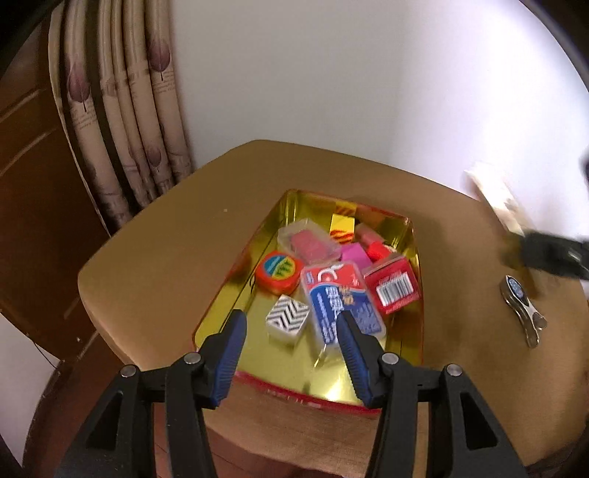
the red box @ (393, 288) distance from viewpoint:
18.1 cm
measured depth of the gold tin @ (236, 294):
21.7 cm
